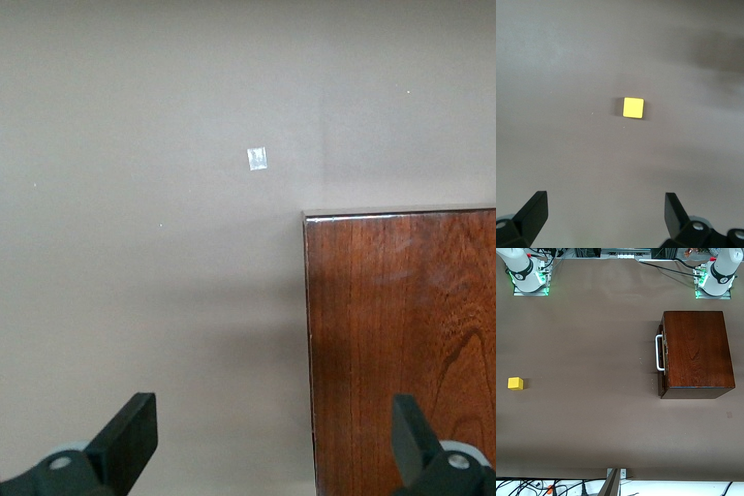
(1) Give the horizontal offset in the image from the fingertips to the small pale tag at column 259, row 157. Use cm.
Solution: left: 4.8
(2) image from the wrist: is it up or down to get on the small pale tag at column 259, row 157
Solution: up
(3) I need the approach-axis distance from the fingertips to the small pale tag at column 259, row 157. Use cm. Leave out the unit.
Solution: 41.3
